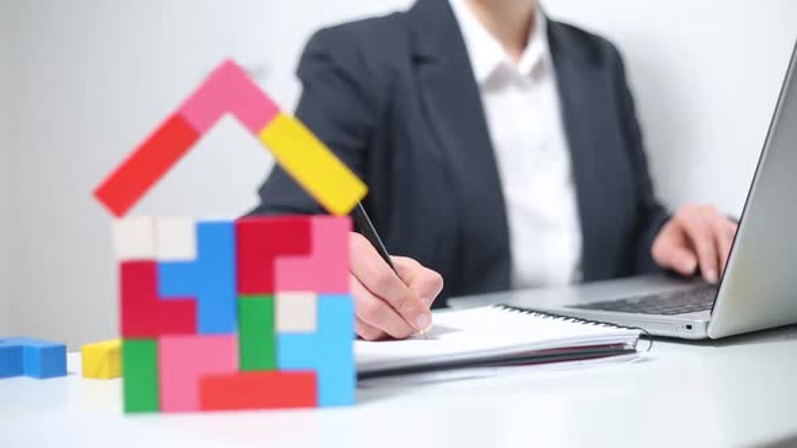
size winner the red block at <258, 390> or the pen: the pen
foreground pick, the laptop keyboard vs the notebook: the notebook
the red block at <258, 390> depth value: 84 cm
